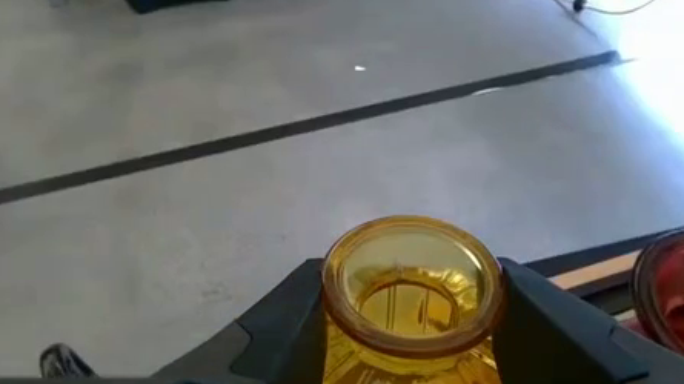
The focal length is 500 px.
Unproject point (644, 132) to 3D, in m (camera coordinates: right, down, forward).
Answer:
(1.008, -0.197, 1.609)

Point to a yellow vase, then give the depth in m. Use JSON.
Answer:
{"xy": [412, 314], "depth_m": 0.103}

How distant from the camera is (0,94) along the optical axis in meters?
1.895

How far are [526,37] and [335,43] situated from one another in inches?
31.11

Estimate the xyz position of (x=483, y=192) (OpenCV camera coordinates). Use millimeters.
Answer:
(418, 2, 1454)

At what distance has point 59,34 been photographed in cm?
218.7

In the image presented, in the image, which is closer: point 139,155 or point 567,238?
point 567,238

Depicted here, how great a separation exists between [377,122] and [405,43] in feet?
1.703

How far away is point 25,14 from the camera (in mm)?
2323

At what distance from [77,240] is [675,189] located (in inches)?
67.96

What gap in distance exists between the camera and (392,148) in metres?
1.598

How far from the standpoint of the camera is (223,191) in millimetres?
1496

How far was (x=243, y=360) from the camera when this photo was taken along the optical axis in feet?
0.205

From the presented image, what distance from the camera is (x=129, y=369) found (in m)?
1.130

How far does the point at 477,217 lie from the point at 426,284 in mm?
1340

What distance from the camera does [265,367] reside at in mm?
61

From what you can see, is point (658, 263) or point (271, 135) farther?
point (271, 135)

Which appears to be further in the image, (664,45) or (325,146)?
(664,45)
